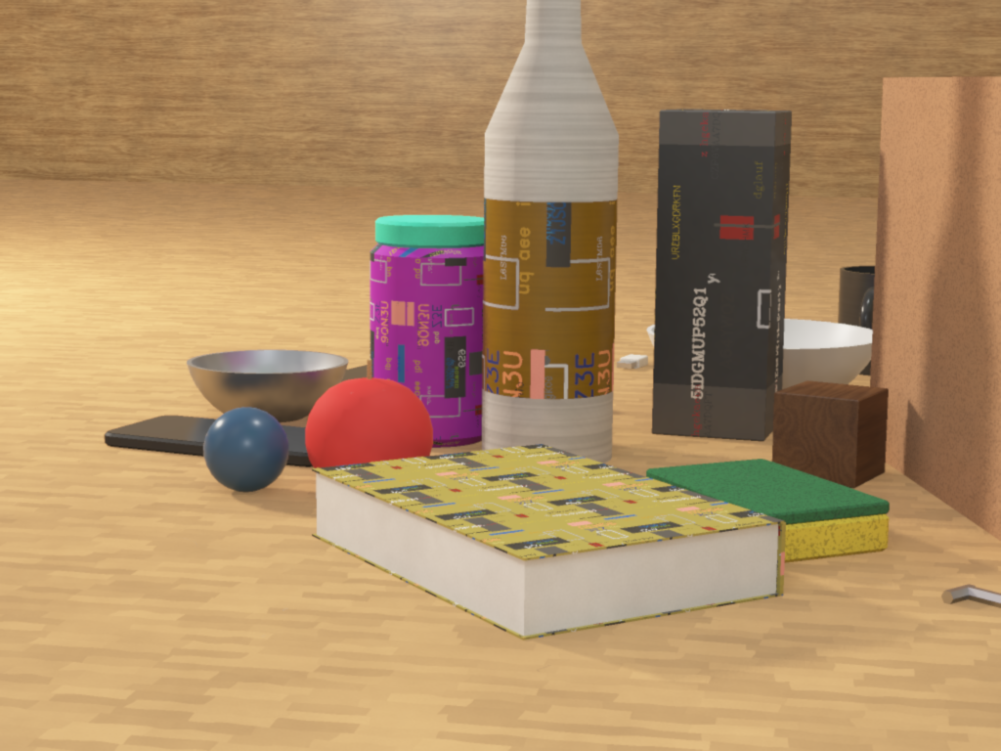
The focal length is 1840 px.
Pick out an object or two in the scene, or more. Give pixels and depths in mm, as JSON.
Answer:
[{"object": "ball", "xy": [245, 449], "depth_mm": 945}, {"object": "cube", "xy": [832, 430], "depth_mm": 995}]

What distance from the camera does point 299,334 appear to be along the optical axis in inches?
61.94

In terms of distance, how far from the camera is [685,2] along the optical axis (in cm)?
365.6

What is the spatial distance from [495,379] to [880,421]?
21.6 centimetres

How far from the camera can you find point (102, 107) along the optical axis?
3.912 metres

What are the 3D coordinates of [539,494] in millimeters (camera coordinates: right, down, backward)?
(17, 53, -822)

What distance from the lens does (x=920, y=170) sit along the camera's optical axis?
1.000m

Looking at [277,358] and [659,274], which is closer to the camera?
[659,274]

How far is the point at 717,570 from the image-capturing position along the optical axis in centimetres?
76.4

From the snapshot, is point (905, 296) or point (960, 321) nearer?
point (960, 321)

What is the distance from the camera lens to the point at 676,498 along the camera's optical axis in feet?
2.680

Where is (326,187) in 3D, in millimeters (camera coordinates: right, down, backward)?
(-361, -389, -3799)

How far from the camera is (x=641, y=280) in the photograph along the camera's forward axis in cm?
204.9

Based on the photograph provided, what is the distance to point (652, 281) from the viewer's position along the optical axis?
2.040 meters

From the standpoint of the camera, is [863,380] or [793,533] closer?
[793,533]

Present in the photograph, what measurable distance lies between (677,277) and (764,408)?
96mm

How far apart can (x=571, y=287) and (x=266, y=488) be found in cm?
20.1

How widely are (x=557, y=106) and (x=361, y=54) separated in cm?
284.7
